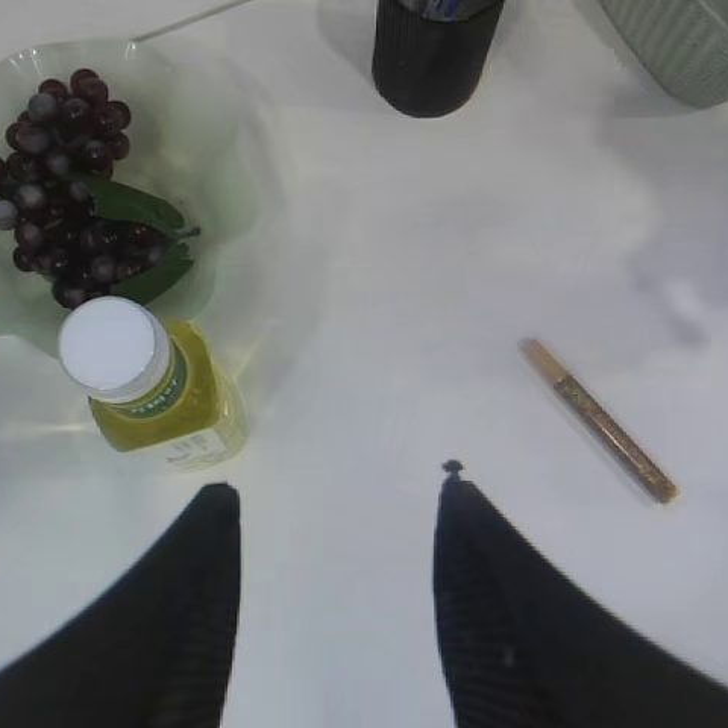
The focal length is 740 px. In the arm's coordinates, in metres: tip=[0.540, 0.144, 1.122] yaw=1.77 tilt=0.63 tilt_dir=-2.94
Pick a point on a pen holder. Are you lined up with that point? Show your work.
Pen holder: at (429, 61)
Where the gripper would land if lowered vertically: (329, 540)
Gap right in the picture ≈ 0.063 m
Gap up in the picture ≈ 0.302 m
Picture right, in the arm's axes = (cos(yaw), sin(yaw)) = (cos(1.77), sin(1.77)) = (-0.198, 0.980)
Picture up, in the arm's axes = (-sin(yaw), cos(yaw)) = (-0.980, -0.198)
Move = gap right × picture right + gap up × picture up = 0.063 × (-0.198, 0.980) + 0.302 × (-0.980, -0.198) = (-0.308, 0.002) m
Goal = tip + move = (0.540, 0.144) + (-0.308, 0.002) = (0.232, 0.146) m
Distance to move = √((-0.308)² + 0.002²) = 0.308 m
Lined up (within 0.02 m)? 0.308 ≥ 0.02, so no
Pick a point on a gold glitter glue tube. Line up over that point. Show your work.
Gold glitter glue tube: at (554, 372)
Where the gripper would land if lowered vertically: (329, 540)
Gap right in the picture ≈ 0.146 m
Gap up in the picture ≈ 0.107 m
Picture right, in the arm's axes = (cos(yaw), sin(yaw)) = (cos(1.77), sin(1.77)) = (-0.198, 0.980)
Picture up, in the arm's axes = (-sin(yaw), cos(yaw)) = (-0.980, -0.198)
Move = gap right × picture right + gap up × picture up = 0.146 × (-0.198, 0.980) + 0.107 × (-0.980, -0.198) = (-0.134, 0.122) m
Goal = tip + move = (0.540, 0.144) + (-0.134, 0.122) = (0.406, 0.266) m
Distance to move = √((-0.134)² + 0.122²) = 0.181 m
Lined up before the move (within 0.02 m)? 0.181 ≥ 0.02, so no
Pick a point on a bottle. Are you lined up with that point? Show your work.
Bottle: at (152, 382)
Where the gripper would land if lowered vertically: (329, 540)
Gap right in the picture ≈ -0.073 m
Gap up in the picture ≈ 0.061 m
Picture right, in the arm's axes = (cos(yaw), sin(yaw)) = (cos(1.77), sin(1.77)) = (-0.198, 0.980)
Picture up, in the arm's axes = (-sin(yaw), cos(yaw)) = (-0.980, -0.198)
Move = gap right × picture right + gap up × picture up = -0.073 × (-0.198, 0.980) + 0.061 × (-0.980, -0.198) = (-0.045, -0.084) m
Goal = tip + move = (0.540, 0.144) + (-0.045, -0.084) = (0.495, 0.060) m
Distance to move = √((-0.045)² + (-0.084)²) = 0.095 m
Lined up (within 0.02 m)? 0.095 ≥ 0.02, so no
